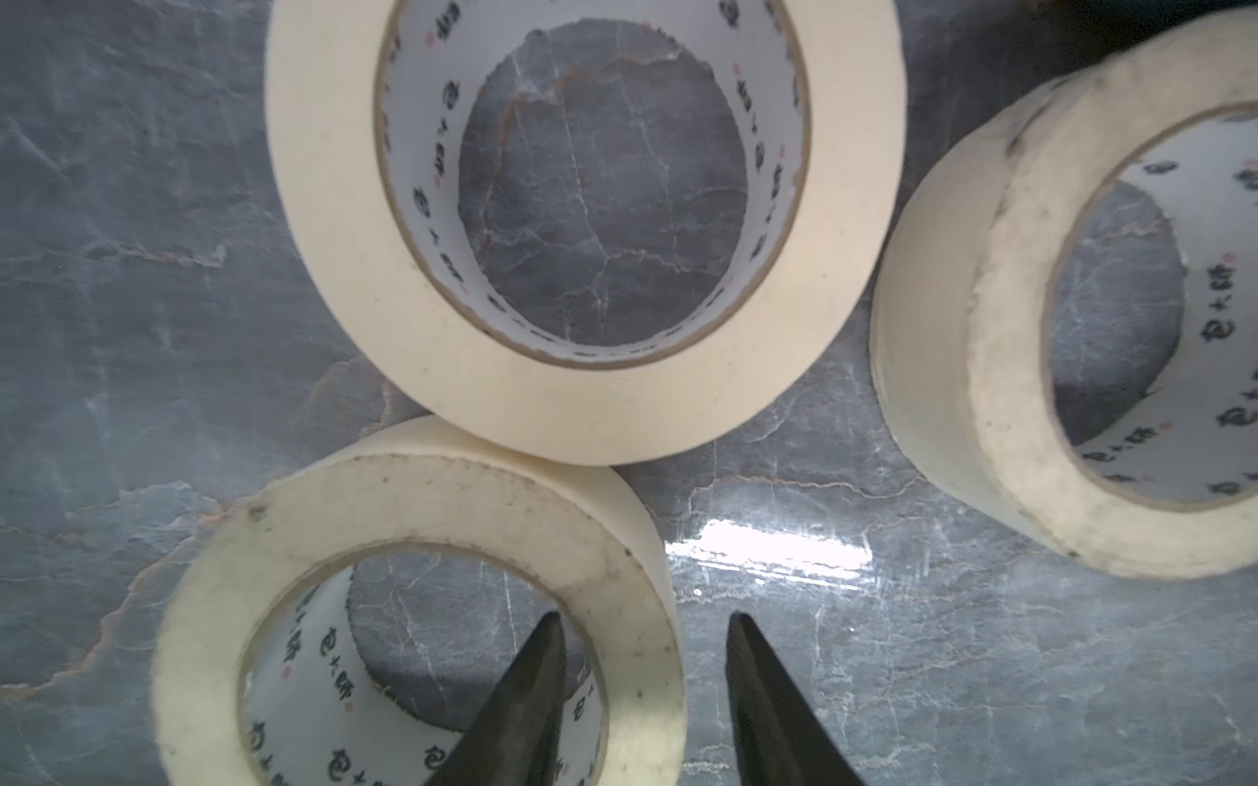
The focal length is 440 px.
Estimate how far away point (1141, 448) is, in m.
0.12
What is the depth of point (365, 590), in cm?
12.9
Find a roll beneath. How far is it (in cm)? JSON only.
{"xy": [1142, 500], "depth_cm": 9.8}
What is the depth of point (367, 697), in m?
0.13
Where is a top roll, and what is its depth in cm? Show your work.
Position in the image: (377, 72)
Endpoints: (293, 232), (884, 232)
Apparent size = 884 - 293 = 591 px
Physical size ≈ 11.2 cm
Depth = focal length · physical size / apparent size = 440 · 11.2 / 591 = 8.3 cm
